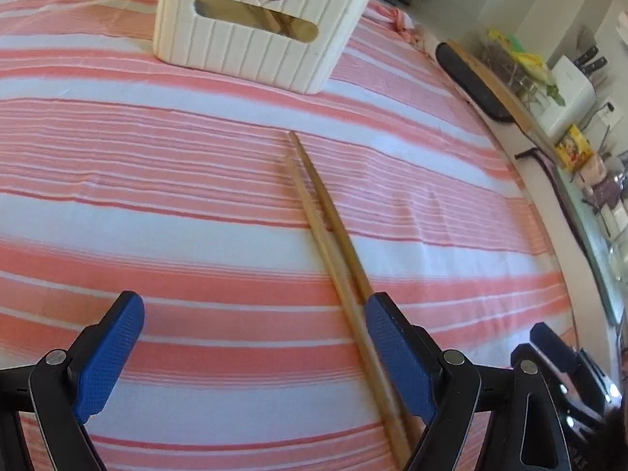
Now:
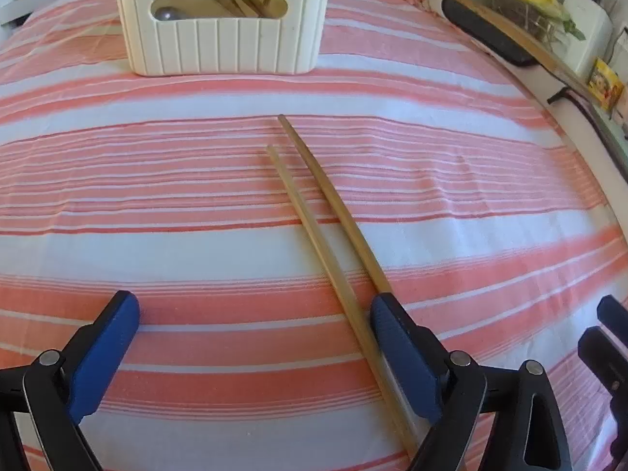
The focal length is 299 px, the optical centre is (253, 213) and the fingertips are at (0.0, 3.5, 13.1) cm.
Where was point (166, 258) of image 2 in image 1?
[192, 242]
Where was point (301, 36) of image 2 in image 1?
[320, 62]
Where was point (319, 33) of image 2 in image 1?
[334, 62]
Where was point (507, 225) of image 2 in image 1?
[464, 256]
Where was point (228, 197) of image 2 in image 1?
[246, 195]
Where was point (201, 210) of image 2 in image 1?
[224, 203]
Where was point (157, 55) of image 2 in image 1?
[186, 46]
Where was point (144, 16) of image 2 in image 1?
[186, 7]
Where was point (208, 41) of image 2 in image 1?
[238, 46]
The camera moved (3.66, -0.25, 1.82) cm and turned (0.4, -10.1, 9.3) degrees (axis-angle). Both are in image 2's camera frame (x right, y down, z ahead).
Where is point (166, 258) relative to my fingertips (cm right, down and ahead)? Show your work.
Match in image 1: (192, 242)
Lens distortion: small
Without the rotation = (192, 242) rotated by (-0.4, 10.1, -9.3) degrees = (251, 249)
Disparity in x = 251 - 166 = 85 px
Pixels from centre = 251 - 253 = -2 px
Depth = (focal length × move right - pixels from centre × move ahead) / disparity = (299 × 3.66 - (-2) × 1.82) / 85 = (1094.34 - (-3.64)) / 85 = 1097.98 / 85 = 12.9 cm
Right of the camera ≈ -3.9 cm
Down from the camera ≈ 2.0 cm
From the fingertips = (right, down, depth) - fingertips = (-3.9, 2.0, 12.9) - (0.0, 3.5, 13.1) = (-3.9, -1.5, -0.2) cm
Between the fingers? maybe
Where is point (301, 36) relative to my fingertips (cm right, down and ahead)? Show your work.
Match in image 1: (320, 62)
Lens distortion: significant, but it mostly cancels in the depth
Without the rotation = (320, 62) rotated by (-0.4, 10.1, -9.3) degrees = (351, 44)
Disparity in x = 351 - 301 = 50 px
Pixels from centre = 351 - 253 = 98 px
Depth = (focal length × move right - pixels from centre × move ahead) / disparity = (299 × 3.66 - 98 × 1.82) / 50 = (1094.34 - 178.36) / 50 = 915.98 / 50 = 18.3 cm
Right of the camera ≈ 3.4 cm
Down from the camera ≈ -12.5 cm
From the fingertips = (right, down, depth) - fingertips = (3.4, -12.5, 18.3) - (0.0, 3.5, 13.1) = (3.4, -16.0, 5.2) cm
Between the fingers? no
